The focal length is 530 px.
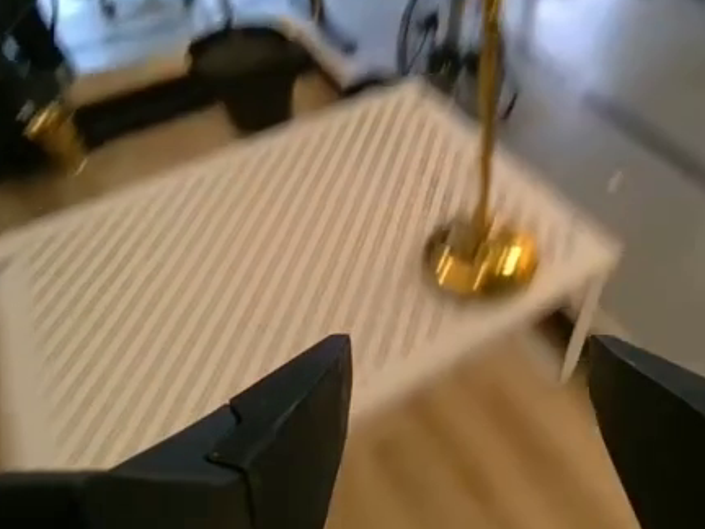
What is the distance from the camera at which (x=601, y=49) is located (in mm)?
2284

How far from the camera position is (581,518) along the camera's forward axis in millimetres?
343

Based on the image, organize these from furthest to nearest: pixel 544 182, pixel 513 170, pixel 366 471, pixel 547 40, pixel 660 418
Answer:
pixel 547 40
pixel 544 182
pixel 366 471
pixel 513 170
pixel 660 418

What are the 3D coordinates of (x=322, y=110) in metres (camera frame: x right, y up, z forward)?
(-0.037, 0.199, 0.696)

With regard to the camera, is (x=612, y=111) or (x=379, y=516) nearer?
(x=379, y=516)

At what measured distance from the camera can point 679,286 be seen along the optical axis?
1.425 meters

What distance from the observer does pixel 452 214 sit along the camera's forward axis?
328 mm

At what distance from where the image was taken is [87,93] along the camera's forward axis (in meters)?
0.762

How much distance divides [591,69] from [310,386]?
2.511 meters

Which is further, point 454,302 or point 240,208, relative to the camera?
point 240,208

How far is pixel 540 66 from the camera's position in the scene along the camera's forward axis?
225.1 centimetres

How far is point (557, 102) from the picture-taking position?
6.779ft

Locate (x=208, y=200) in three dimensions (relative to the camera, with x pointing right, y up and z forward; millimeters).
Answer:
(-94, 43, 369)

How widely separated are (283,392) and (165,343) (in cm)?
23.6

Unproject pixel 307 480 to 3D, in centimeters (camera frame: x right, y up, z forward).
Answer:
(-0.6, -3.2, 8.0)

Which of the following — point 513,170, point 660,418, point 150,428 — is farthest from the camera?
point 513,170

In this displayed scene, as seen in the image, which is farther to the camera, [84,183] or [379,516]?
[84,183]

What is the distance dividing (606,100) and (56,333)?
2.214 meters

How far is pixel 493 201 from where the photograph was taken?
33.1 cm

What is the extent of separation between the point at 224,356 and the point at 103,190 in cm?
43.7

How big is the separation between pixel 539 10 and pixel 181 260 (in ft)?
9.176

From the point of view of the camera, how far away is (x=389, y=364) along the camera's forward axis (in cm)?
26.7

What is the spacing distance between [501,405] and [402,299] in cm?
16.9
